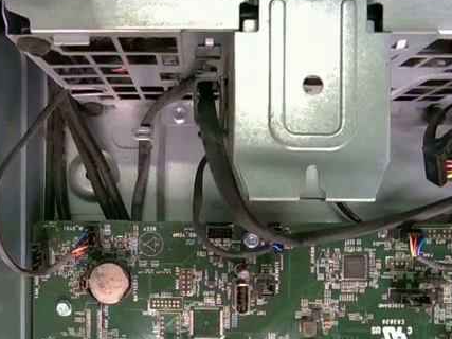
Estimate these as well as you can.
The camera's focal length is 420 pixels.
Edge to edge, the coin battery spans 0.9 inches.
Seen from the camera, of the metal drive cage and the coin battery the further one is the coin battery.
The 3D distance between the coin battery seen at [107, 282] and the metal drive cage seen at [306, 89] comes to 5.1 inches.
